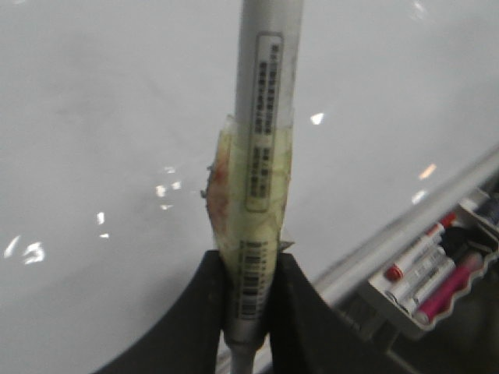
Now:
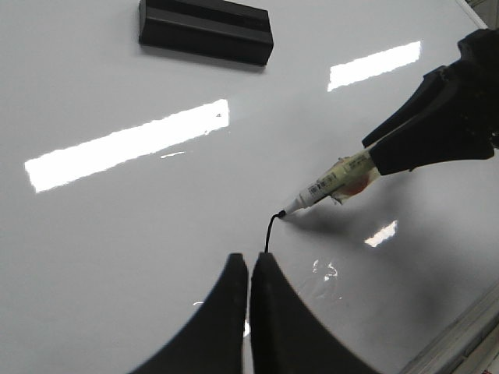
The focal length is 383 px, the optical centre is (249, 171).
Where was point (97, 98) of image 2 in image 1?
out of view
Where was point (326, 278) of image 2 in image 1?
hidden
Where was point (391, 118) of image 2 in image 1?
moved
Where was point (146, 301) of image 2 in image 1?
out of view
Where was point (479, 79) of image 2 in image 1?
moved
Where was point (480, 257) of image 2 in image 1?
[439, 146]
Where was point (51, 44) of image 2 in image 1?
out of view
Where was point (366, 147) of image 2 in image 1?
moved
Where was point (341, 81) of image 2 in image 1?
out of view
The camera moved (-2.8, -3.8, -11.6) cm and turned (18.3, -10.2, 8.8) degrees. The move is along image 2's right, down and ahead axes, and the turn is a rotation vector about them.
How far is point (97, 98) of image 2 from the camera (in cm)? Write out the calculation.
In image 1: out of view, so can't triangulate
Depth by eye ≈ 30.9 cm
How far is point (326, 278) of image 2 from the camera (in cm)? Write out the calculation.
In image 1: hidden, so can't triangulate
Depth by eye ≈ 30.6 cm
